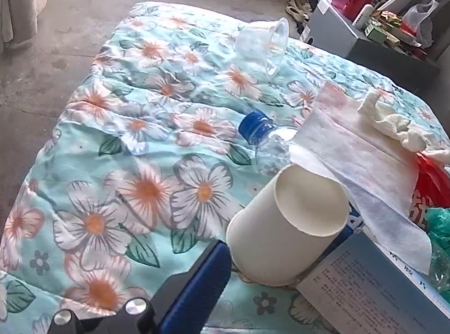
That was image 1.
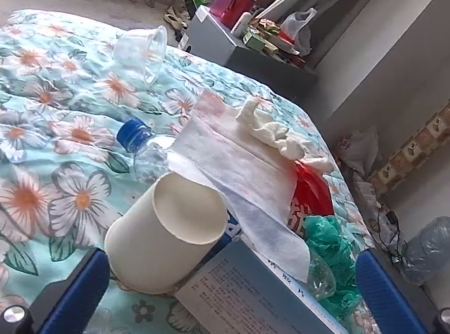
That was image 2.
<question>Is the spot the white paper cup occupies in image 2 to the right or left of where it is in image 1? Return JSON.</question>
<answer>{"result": "left"}</answer>
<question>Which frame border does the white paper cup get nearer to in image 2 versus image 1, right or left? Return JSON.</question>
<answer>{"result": "left"}</answer>
